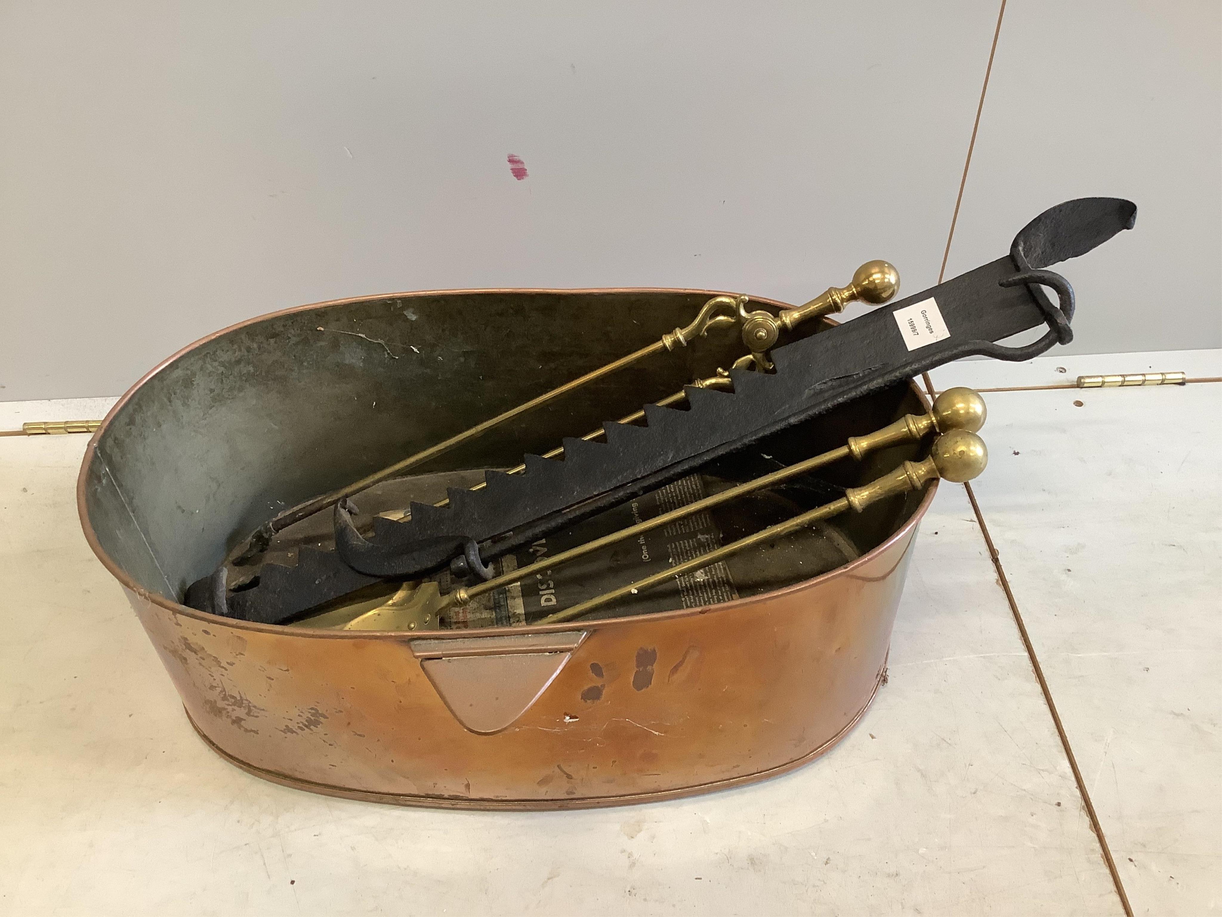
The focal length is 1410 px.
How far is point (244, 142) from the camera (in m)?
1.157
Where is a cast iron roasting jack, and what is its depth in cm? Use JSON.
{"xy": [670, 433], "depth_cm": 100.9}
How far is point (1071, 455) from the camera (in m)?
1.224
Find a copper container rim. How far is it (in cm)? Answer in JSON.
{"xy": [449, 635], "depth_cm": 82.5}
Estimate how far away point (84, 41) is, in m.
1.085
